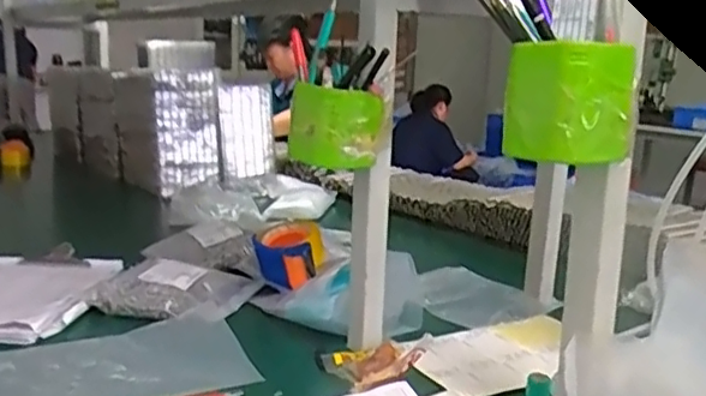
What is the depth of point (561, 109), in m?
0.48
